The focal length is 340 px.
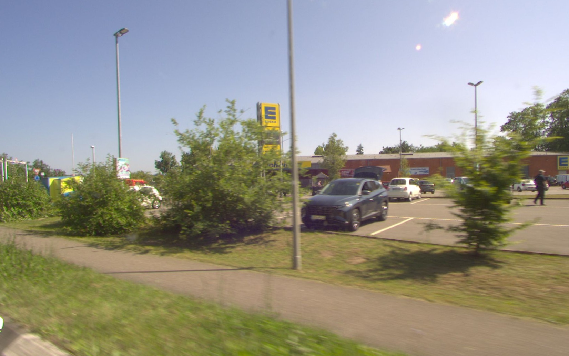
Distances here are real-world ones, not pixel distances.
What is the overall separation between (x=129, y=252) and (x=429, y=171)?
194 feet

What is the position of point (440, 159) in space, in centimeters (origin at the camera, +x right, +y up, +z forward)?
(2820, 318, 5956)

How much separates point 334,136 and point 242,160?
16180 millimetres

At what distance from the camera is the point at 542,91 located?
21.9 feet

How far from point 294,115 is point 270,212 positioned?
4948mm

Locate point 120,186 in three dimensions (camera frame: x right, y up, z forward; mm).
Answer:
(-6362, -306, 13508)

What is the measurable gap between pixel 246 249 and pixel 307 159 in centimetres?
5959

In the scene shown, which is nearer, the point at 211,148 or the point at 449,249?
the point at 449,249

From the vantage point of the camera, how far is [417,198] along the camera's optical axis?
23558mm

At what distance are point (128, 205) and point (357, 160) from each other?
51776 mm

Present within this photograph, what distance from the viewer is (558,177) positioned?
53.9 meters

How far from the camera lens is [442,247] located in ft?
26.4

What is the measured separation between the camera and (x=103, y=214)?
12.8 metres

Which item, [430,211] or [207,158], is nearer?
[207,158]

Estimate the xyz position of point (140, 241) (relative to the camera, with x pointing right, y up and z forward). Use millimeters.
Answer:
(-4594, -1956, 11070)

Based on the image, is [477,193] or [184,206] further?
[184,206]

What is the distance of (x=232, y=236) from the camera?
10595mm

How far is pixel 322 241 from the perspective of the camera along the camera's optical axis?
9.10 meters

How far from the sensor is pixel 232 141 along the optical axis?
37.6 ft

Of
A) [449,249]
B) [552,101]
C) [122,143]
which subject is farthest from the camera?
[122,143]

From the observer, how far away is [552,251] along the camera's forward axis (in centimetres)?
744

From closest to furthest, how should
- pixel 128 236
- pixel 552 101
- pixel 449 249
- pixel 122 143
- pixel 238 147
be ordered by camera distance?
pixel 552 101
pixel 449 249
pixel 238 147
pixel 128 236
pixel 122 143

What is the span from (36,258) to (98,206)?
6.18m
